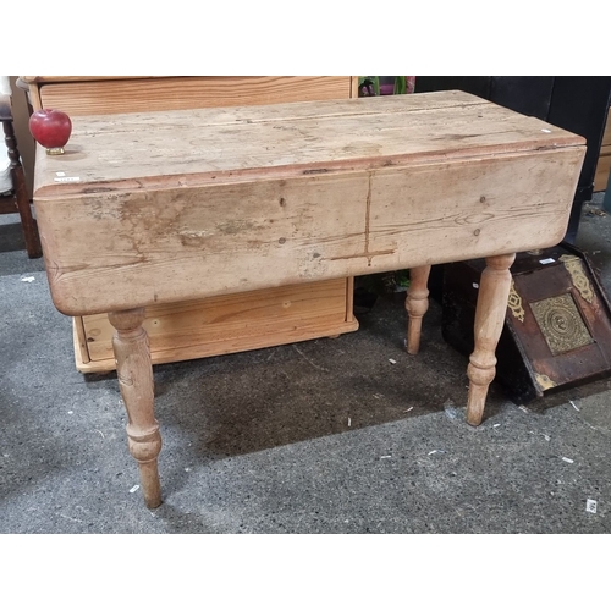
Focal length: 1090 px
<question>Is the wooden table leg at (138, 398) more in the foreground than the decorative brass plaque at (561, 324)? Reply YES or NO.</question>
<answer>YES.</answer>
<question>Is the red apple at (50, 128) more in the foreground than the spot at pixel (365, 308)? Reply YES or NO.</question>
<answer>YES.</answer>
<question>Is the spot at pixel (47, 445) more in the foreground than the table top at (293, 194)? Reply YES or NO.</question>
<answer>NO.</answer>
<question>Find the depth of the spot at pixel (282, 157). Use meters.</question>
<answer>2.00m from the camera.</answer>
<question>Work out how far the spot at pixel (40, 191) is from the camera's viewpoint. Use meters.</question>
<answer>Approximately 1.84m.</answer>
